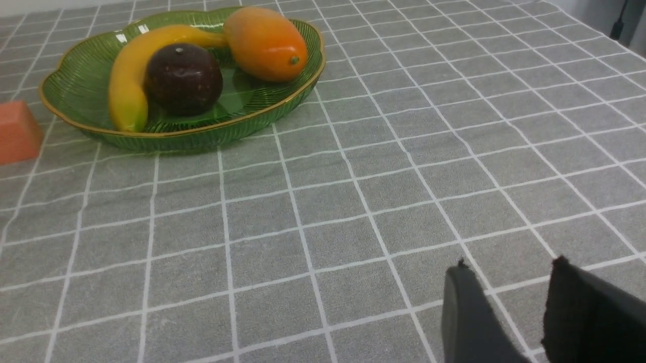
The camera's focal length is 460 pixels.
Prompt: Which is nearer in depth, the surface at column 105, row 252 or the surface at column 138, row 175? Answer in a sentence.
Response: Between the surface at column 105, row 252 and the surface at column 138, row 175, the one more in the foreground is the surface at column 105, row 252.

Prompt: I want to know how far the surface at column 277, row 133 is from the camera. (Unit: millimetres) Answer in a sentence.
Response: Relative to the camera, the surface at column 277, row 133 sits at a depth of 391 mm.

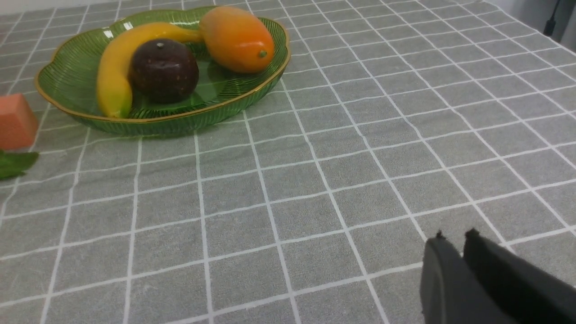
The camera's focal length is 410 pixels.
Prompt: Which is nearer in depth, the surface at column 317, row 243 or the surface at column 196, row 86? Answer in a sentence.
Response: Between the surface at column 317, row 243 and the surface at column 196, row 86, the one more in the foreground is the surface at column 317, row 243.

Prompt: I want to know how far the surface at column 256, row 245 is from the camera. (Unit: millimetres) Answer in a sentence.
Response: Relative to the camera, the surface at column 256, row 245 sits at a depth of 275 mm.

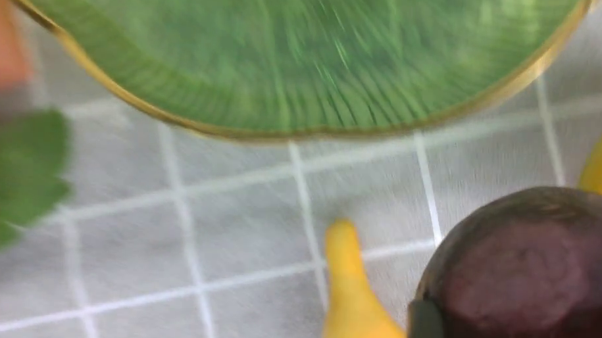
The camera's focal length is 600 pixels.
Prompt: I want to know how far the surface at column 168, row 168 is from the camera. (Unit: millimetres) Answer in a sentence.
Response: Relative to the camera, the surface at column 168, row 168 sits at a depth of 246 mm.

